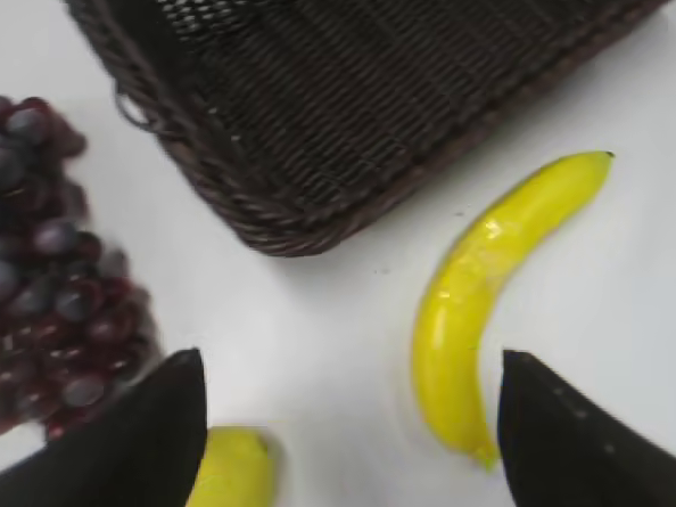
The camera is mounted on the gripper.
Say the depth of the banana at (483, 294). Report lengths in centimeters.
30.7 centimeters.
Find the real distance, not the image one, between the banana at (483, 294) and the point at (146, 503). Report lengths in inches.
9.6 inches.
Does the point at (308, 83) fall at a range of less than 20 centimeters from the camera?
No.
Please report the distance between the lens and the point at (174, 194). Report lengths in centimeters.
31.6 centimeters.
